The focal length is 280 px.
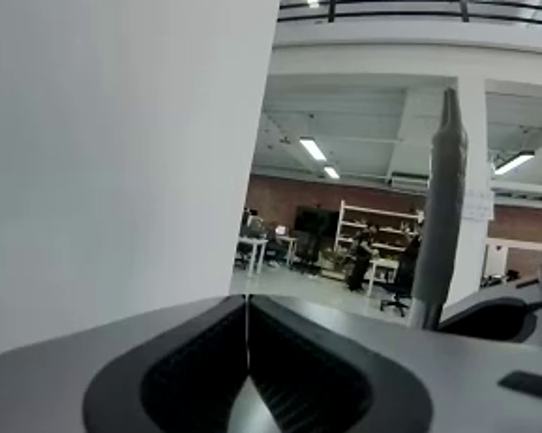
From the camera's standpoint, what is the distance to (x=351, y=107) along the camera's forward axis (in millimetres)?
3300

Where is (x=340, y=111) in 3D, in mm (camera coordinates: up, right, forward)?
(1335, 919, 3452)

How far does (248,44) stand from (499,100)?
135.16 inches

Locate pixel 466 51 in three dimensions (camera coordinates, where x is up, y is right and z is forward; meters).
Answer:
(1.210, 1.562, 1.747)

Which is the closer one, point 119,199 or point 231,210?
point 119,199

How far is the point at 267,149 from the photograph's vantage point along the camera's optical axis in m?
4.736

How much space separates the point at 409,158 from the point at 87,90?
488.2 centimetres

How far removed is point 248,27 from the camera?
37.2 centimetres

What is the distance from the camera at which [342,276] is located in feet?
18.355

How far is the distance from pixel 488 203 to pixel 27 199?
2.360 metres

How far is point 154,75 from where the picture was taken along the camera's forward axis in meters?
0.229

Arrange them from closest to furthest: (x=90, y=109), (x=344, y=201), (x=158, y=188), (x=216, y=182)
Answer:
1. (x=90, y=109)
2. (x=158, y=188)
3. (x=216, y=182)
4. (x=344, y=201)

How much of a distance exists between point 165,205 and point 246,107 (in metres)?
0.220

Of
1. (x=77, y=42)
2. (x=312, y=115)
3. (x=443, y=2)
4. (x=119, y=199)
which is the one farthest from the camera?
(x=312, y=115)

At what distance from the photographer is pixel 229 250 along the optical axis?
0.451 metres

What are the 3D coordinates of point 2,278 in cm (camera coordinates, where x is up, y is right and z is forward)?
(-4.9, -17.3, 14.3)

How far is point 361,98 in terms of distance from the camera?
9.951ft

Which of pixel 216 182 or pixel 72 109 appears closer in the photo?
pixel 72 109

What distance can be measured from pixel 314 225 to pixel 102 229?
533.2cm

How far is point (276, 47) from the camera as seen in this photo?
7.331 ft

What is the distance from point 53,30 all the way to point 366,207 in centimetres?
559.5

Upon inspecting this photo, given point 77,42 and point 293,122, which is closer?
point 77,42

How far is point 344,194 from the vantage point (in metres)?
5.454
